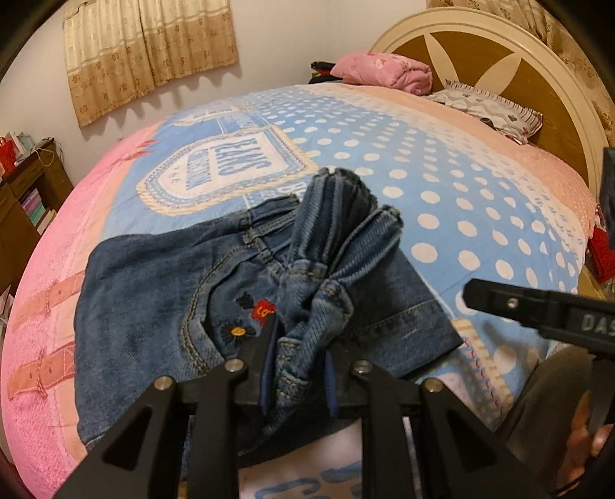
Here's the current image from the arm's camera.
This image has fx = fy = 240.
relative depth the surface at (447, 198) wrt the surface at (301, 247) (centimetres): 21
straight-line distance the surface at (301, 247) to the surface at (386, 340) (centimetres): 8
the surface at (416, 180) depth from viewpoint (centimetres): 34
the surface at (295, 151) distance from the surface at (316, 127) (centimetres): 15
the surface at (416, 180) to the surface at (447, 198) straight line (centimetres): 6
